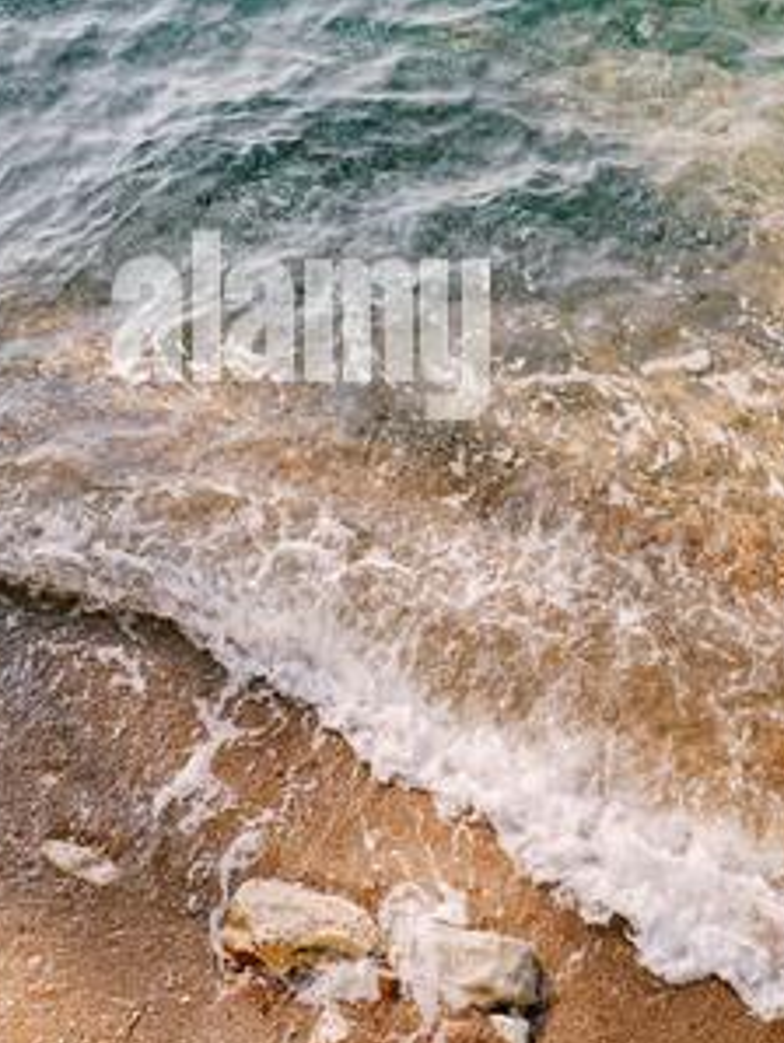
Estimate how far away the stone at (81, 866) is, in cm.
642.2
